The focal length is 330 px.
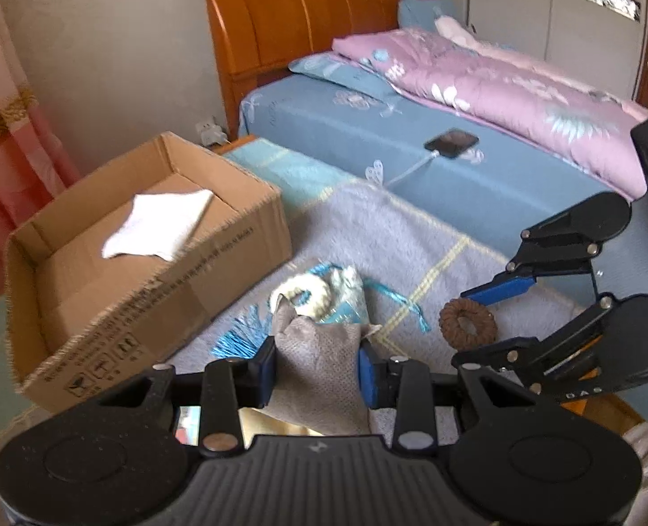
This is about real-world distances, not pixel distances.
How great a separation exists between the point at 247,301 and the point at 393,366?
0.194 m

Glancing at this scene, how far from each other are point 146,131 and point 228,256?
3.283ft

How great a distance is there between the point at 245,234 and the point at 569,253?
0.743 feet

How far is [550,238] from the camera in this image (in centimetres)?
18.6

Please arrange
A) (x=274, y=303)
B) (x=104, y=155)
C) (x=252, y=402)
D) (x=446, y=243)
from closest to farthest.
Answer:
(x=252, y=402)
(x=274, y=303)
(x=446, y=243)
(x=104, y=155)

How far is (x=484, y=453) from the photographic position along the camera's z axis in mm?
53

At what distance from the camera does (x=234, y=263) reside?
0.816ft

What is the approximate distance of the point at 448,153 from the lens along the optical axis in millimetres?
652

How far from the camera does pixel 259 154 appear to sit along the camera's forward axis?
45.6 cm

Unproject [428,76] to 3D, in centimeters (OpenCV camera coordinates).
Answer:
(30.1, -53.7, 81.5)

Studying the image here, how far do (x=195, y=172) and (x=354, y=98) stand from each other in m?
0.705

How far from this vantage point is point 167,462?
0.164ft

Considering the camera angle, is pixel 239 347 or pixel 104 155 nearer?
pixel 239 347

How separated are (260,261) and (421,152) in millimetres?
536

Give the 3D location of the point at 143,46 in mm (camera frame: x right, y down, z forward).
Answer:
(-573, -695, 777)

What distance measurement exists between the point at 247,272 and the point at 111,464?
0.737 ft

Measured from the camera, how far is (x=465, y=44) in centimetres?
119.4

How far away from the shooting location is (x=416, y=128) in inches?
29.56

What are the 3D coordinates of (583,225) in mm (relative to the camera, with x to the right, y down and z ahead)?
(168, -25, 166)

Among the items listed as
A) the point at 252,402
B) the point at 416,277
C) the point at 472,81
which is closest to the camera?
the point at 252,402

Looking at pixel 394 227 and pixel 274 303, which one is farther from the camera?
pixel 394 227

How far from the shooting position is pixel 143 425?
0.059m

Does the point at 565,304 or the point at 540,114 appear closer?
the point at 565,304
